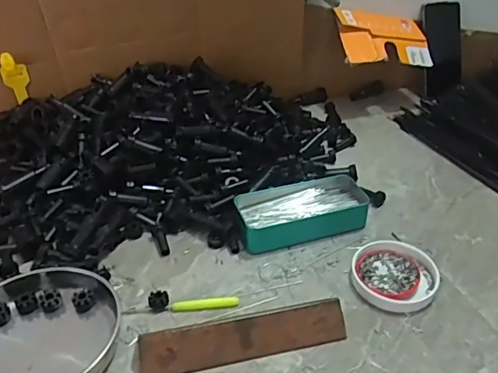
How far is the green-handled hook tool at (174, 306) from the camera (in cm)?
48.6
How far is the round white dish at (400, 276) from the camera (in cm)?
52.7
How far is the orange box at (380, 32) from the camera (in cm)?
82.7
